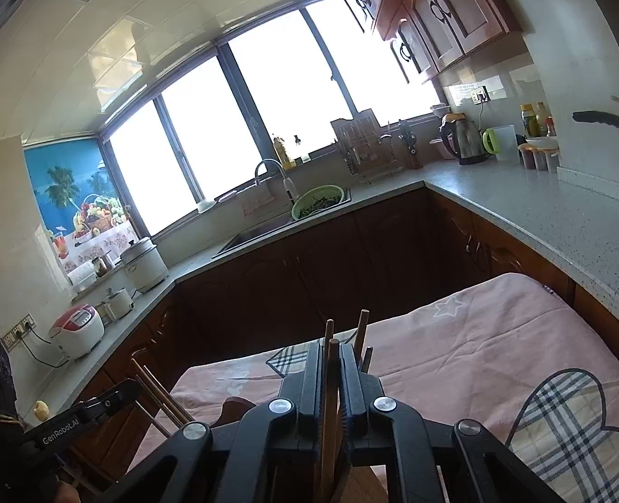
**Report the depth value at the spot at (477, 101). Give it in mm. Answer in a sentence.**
The spot at (477, 101) sits 1101 mm from the camera.

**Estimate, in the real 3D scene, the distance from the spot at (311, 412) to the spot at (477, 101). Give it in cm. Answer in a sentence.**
A string stretched from the spot at (311, 412) to the spot at (477, 101) would measure 158.4 cm.

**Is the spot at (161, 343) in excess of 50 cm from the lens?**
Yep

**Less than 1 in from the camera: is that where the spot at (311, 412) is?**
Nope

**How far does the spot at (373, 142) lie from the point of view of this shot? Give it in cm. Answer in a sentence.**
The distance from the camera to the spot at (373, 142) is 141.8 cm.

